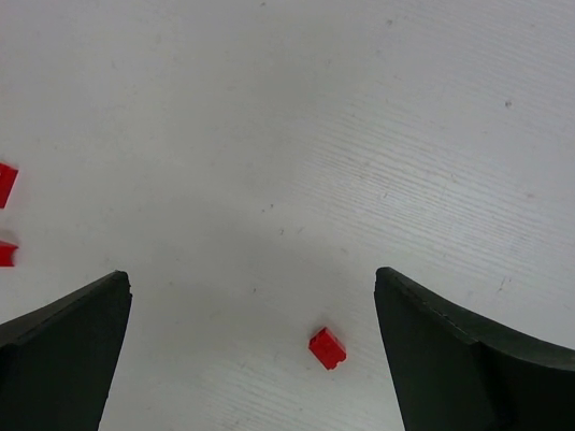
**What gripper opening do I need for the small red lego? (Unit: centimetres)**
about 2.5 cm

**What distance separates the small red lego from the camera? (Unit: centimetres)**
about 27.3 cm

